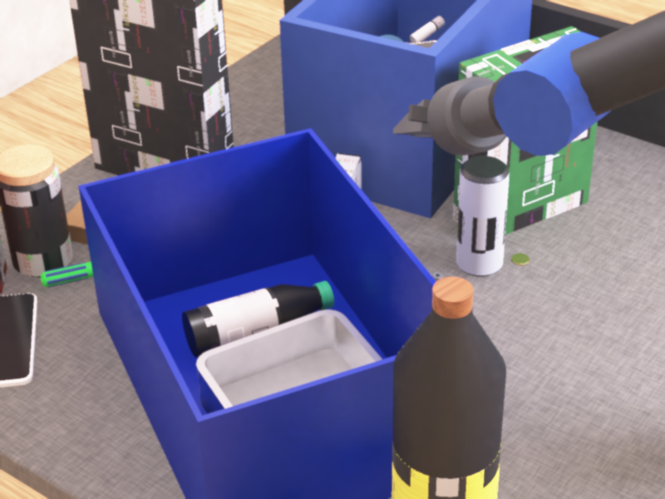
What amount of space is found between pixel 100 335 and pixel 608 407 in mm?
542

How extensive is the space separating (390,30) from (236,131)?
0.829 feet

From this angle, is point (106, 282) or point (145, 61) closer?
point (106, 282)

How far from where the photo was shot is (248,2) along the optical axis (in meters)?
3.742

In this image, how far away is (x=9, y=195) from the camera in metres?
1.436

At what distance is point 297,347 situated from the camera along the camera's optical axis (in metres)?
1.367

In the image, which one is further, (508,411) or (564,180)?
(564,180)

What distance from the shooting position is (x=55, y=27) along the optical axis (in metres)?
3.405

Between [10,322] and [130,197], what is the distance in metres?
0.200

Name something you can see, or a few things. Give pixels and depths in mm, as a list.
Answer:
- can (482, 215): 1436 mm
- battery (427, 30): 1702 mm

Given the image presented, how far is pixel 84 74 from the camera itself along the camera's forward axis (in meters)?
1.601

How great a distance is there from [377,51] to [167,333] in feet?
1.298

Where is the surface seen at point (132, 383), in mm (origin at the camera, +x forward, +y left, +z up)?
(1357, 206, -139)

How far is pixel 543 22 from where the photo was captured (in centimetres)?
171.4

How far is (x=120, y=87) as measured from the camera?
158.4 centimetres

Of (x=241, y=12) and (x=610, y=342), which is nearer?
(x=610, y=342)

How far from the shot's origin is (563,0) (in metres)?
3.712

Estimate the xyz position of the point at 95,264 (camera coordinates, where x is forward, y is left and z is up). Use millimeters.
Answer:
(1386, 250, -16)
